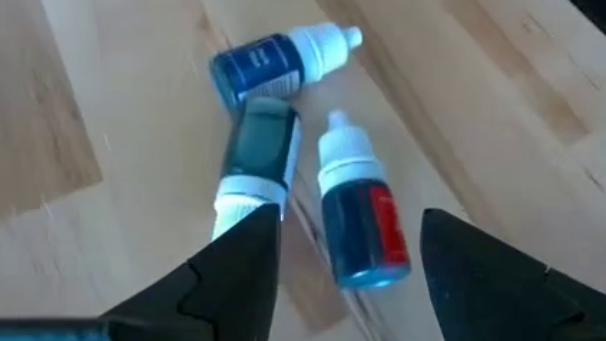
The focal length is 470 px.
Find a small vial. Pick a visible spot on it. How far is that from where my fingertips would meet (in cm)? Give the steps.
Where the fingertips would meet: pixel (361, 231), depth ≈ 11.0 cm
Small vial: pixel (367, 248), depth ≈ 11.0 cm
Ahead = object depth − fingertip depth = 11.0 − 11.0 = 0.0 cm
Right of the fingertips ≈ 0.2 cm
Down from the fingertips ≈ 0.4 cm
Distance = √(ahead² + right² + down²) = √(0.0² + 0.2² + 0.4²) = 0.4 cm
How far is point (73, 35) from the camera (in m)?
0.158
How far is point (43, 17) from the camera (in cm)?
16.0
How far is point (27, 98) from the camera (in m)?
0.143
